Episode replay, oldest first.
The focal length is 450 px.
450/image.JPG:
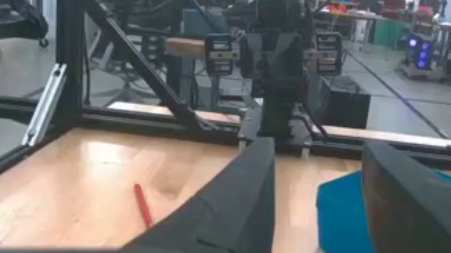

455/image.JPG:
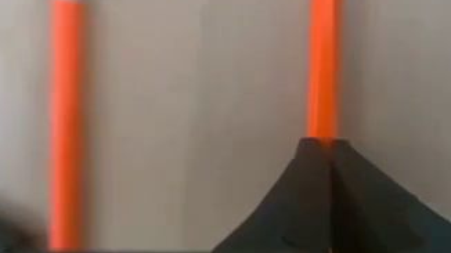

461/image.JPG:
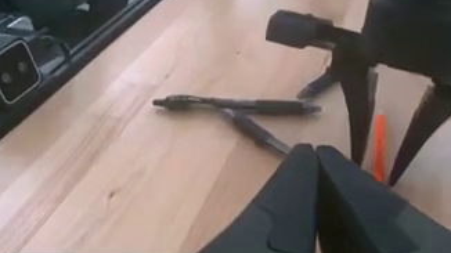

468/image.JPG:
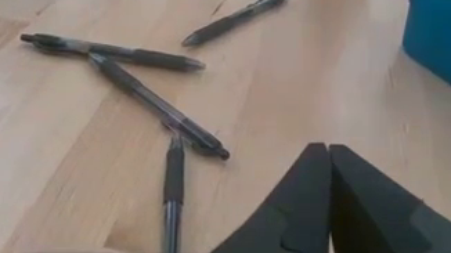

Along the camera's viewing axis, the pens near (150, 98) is 32.0 centimeters out.
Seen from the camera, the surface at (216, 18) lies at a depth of 41.1 centimeters.
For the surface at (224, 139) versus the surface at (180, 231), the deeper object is the surface at (224, 139).
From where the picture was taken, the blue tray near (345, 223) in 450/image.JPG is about 45.1 centimeters away.
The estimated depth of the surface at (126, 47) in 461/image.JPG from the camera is 48.6 centimeters.
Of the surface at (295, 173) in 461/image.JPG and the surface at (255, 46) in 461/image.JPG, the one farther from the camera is the surface at (255, 46) in 461/image.JPG.
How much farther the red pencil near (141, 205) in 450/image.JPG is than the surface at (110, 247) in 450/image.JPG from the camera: 8.5 centimeters.
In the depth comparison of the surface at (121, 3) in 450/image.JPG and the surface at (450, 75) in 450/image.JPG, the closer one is the surface at (121, 3) in 450/image.JPG.
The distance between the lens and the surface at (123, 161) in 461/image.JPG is 34.9 centimeters.
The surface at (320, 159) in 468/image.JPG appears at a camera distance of 9.3 centimeters.
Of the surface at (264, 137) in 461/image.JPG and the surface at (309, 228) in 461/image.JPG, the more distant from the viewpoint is the surface at (264, 137) in 461/image.JPG.
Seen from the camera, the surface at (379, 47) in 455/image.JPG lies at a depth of 8.8 centimeters.
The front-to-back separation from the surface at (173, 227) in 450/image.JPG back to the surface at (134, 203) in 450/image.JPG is 49.9 centimeters.
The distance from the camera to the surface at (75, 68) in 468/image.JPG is 34.5 centimeters.
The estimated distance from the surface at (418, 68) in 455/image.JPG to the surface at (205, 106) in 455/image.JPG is 4.6 centimeters.
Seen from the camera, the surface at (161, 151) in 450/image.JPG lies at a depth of 74.0 centimeters.
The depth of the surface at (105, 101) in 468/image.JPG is 32.1 centimeters.
